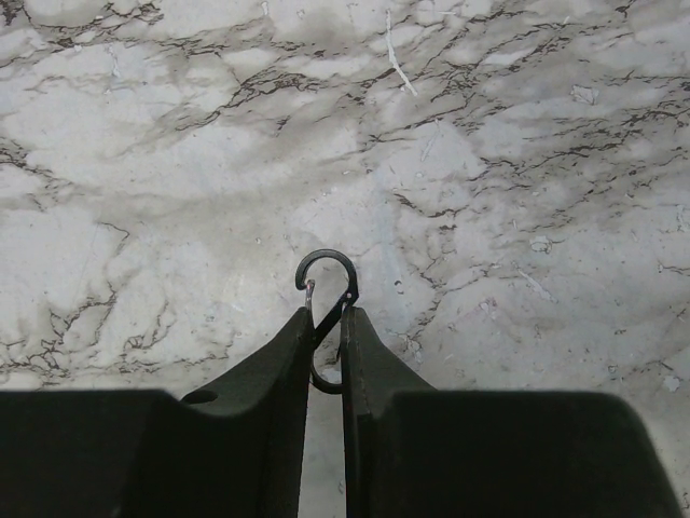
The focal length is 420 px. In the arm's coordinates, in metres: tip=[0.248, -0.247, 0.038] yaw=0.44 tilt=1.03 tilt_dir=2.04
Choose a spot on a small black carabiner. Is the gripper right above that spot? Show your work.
Small black carabiner: at (350, 296)
Spot straight below the gripper: (333, 318)
Error right in the image ≈ 0.007 m
Error up in the image ≈ 0.009 m
Image right, in the arm's axes = (cos(yaw), sin(yaw)) = (cos(0.44), sin(0.44)) = (0.905, 0.426)
Image up, in the arm's axes = (-sin(yaw), cos(yaw)) = (-0.426, 0.905)
Move = error right * image right + error up * image up = 0.007 * (0.905, 0.426) + 0.009 * (-0.426, 0.905) = (0.003, 0.011) m
Goal = tip + move = (0.248, -0.247) + (0.003, 0.011) = (0.251, -0.236) m
Length of the move = sqrt(0.003^2 + 0.011^2) = 0.011 m
Lined up (within 0.02 m)? 0.011 < 0.02, so yes
